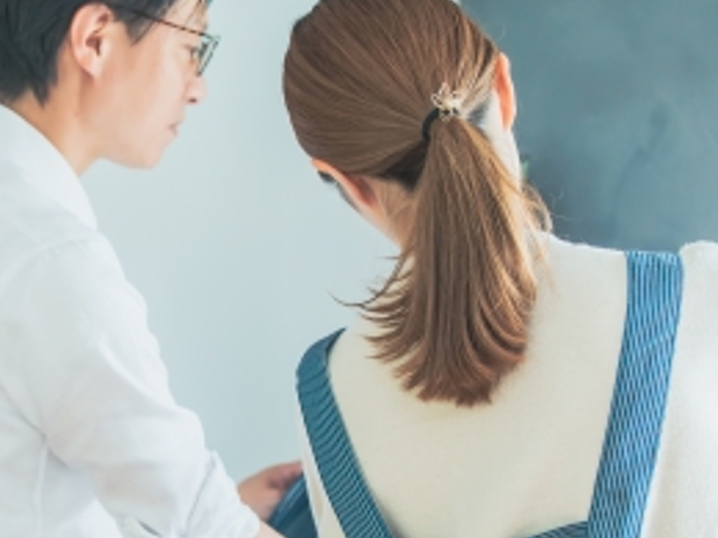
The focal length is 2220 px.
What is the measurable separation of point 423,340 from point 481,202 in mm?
95

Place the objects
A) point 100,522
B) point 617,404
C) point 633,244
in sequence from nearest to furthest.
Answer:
point 617,404
point 100,522
point 633,244

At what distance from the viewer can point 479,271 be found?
4.59 ft

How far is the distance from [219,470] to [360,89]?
1.07 feet

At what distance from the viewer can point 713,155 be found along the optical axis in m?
2.25

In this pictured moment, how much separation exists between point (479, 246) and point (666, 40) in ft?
3.09

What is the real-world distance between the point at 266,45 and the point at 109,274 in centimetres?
85

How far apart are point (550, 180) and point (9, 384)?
952mm

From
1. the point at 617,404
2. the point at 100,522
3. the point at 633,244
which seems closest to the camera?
the point at 617,404

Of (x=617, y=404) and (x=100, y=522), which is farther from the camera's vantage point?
(x=100, y=522)

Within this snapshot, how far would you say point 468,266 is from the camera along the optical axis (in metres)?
1.40

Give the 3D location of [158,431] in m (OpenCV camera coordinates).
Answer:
(-0.14, 0.11, 1.56)

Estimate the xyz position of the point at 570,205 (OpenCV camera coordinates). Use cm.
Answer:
(22, -7, 236)

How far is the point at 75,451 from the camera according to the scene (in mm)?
1561

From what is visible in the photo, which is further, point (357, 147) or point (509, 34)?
point (509, 34)

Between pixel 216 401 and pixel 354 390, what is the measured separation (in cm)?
88

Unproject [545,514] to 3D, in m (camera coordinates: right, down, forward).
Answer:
(0.12, 0.15, 1.40)

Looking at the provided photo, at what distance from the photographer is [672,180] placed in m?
2.28

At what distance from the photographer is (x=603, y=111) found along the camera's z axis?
7.68ft

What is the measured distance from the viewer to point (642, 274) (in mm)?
1400

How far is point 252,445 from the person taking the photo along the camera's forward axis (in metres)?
2.38

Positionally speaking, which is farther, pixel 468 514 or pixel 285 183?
pixel 285 183

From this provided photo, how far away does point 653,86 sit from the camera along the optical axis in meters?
2.30
